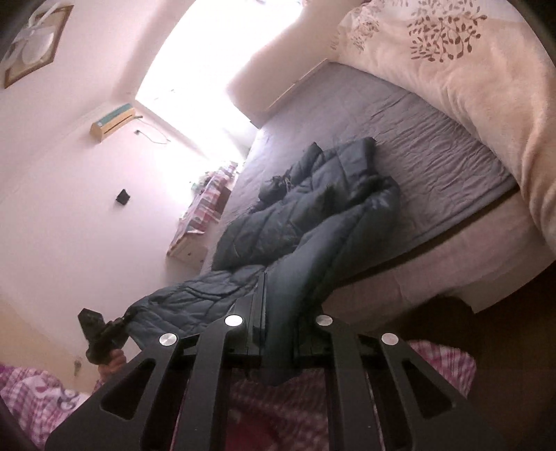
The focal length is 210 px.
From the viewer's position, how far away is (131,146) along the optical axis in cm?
222.6

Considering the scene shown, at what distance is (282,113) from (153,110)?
2444mm

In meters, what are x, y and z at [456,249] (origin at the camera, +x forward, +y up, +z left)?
(0.200, -0.027, -0.228)

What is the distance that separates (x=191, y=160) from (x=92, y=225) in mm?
1664

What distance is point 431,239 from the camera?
23.4cm

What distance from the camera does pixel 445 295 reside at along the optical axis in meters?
0.196

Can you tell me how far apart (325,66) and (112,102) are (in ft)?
9.889

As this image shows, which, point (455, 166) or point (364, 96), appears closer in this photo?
point (455, 166)

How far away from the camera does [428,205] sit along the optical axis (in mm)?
261

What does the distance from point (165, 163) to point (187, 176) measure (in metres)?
0.352

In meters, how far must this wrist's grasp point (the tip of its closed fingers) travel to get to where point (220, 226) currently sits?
0.969

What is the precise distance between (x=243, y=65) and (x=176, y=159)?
1.585 metres

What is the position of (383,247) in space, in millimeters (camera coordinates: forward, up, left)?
(293, -30, -160)

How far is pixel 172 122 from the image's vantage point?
2.755 m

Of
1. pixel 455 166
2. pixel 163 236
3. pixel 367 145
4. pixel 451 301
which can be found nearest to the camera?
pixel 451 301

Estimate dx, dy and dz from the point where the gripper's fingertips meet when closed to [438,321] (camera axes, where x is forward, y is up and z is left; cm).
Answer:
(5.9, -7.7, -19.6)

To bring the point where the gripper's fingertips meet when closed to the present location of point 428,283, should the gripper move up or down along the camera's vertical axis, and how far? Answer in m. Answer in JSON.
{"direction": "down", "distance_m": 0.035}

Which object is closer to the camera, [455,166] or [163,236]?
[455,166]

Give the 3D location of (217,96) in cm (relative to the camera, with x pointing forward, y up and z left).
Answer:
(251.9, 183.5, 82.3)

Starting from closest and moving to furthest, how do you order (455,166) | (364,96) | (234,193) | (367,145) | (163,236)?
1. (455,166)
2. (367,145)
3. (364,96)
4. (234,193)
5. (163,236)

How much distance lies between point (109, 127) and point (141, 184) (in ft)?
3.445

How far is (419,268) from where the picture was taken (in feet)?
0.764

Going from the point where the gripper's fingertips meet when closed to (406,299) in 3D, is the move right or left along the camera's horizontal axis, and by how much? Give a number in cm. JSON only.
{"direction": "right", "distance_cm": 16.9}

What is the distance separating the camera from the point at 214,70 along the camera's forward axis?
86.91 inches

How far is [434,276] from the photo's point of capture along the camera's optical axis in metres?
0.215

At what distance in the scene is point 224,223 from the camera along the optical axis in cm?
101.6

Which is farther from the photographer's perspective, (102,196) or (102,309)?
(102,196)
